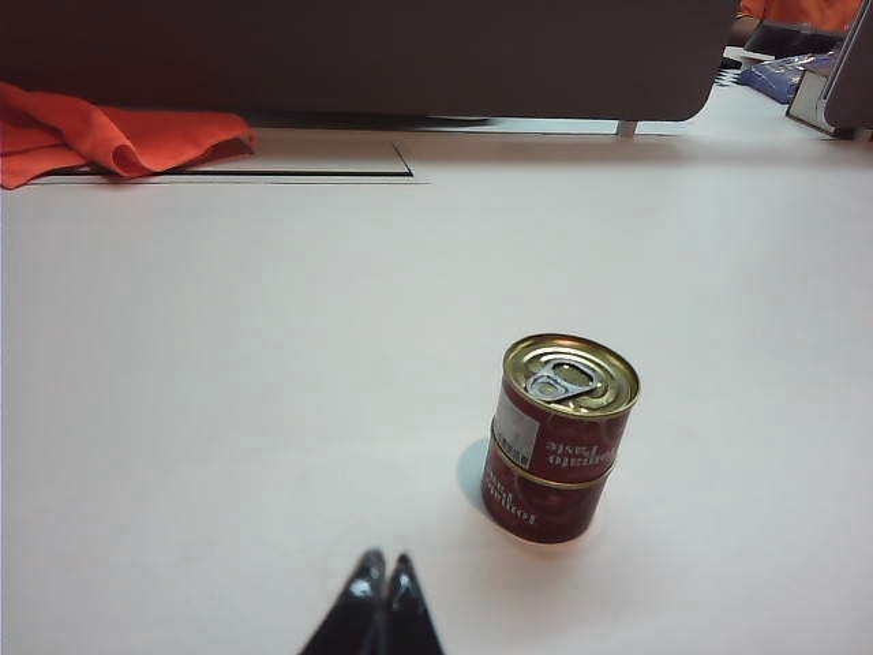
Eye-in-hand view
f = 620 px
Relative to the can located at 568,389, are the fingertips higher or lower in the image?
lower
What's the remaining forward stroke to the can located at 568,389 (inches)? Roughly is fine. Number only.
5
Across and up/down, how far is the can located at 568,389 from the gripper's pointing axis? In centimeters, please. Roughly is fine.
5 right and 6 down
